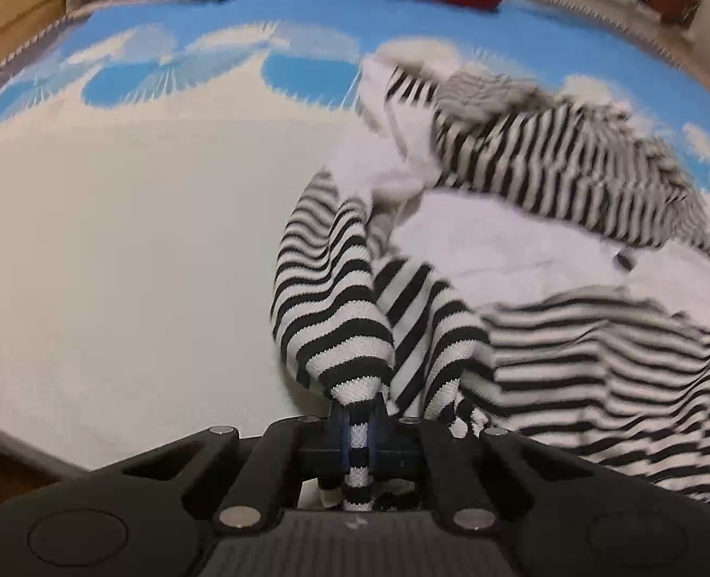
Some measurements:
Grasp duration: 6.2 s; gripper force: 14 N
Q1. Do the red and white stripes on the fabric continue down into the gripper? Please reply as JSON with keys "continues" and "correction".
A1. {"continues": true, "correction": "The stripes are black and white, not red and white."}

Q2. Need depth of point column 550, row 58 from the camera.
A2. About 60.0cm.

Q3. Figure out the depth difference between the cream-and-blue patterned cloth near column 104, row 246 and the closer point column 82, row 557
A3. The cream-and-blue patterned cloth near column 104, row 246 is farther by 23.2cm.

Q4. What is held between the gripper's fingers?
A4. Part of the striped fabric

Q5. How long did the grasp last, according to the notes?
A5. The grasp lasted 6.2 s.

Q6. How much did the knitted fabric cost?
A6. I can't tell its price from the photo.

